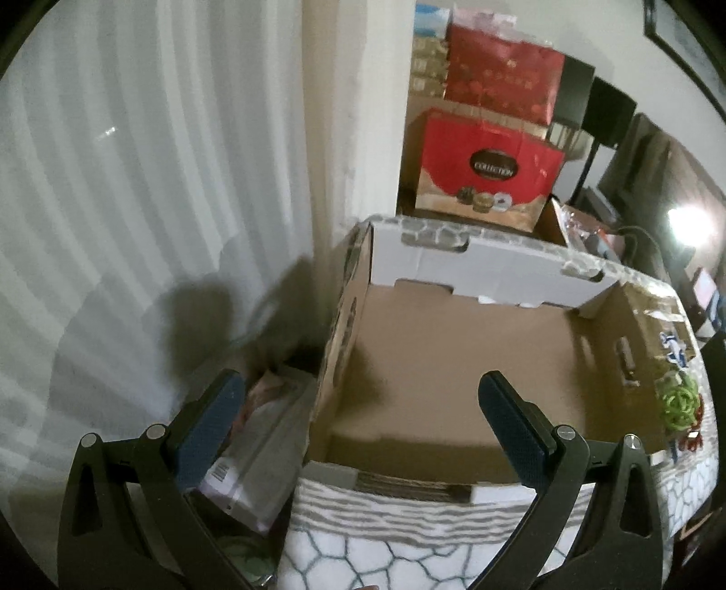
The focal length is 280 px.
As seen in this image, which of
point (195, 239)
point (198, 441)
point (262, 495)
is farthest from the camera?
point (262, 495)

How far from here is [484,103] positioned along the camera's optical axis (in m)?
0.529

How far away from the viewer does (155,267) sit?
22.6 centimetres

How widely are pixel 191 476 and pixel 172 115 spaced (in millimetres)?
270

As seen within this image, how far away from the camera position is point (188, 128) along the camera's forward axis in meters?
0.190

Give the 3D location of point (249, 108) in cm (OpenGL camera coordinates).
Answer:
(-10.8, 17.9, -21.3)

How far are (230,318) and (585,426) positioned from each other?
459mm

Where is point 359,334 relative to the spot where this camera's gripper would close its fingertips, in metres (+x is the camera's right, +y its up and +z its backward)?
(-0.002, 0.003, -0.086)

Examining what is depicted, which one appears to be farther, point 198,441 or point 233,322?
point 233,322

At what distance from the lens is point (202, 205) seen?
26.0 cm

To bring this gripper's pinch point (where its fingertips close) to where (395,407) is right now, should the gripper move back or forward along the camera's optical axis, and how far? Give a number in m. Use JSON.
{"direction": "forward", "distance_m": 0.047}

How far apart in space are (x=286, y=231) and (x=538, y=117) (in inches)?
26.98

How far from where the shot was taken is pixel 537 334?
0.214m

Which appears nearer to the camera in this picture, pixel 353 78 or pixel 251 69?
pixel 251 69

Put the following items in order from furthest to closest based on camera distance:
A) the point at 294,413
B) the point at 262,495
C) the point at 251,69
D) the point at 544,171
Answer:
the point at 544,171, the point at 294,413, the point at 262,495, the point at 251,69

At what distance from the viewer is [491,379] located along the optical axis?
9.3cm

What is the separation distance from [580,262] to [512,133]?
0.489 m

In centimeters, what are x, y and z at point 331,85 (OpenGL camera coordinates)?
(-3.0, 21.1, -22.7)

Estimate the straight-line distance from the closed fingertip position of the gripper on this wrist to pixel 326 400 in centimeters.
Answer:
3.5

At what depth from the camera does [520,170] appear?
21.72 inches

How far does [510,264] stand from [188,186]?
12.42 inches

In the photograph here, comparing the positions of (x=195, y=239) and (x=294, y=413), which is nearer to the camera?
(x=195, y=239)

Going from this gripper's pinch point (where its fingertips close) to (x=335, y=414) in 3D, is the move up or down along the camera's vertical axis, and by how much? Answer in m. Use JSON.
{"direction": "down", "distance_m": 0.044}

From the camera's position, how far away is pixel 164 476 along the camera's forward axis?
4.4cm

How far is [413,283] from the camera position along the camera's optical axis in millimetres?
246

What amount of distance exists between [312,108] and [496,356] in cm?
30.4

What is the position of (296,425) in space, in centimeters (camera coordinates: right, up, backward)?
(-11.0, -22.1, -42.6)
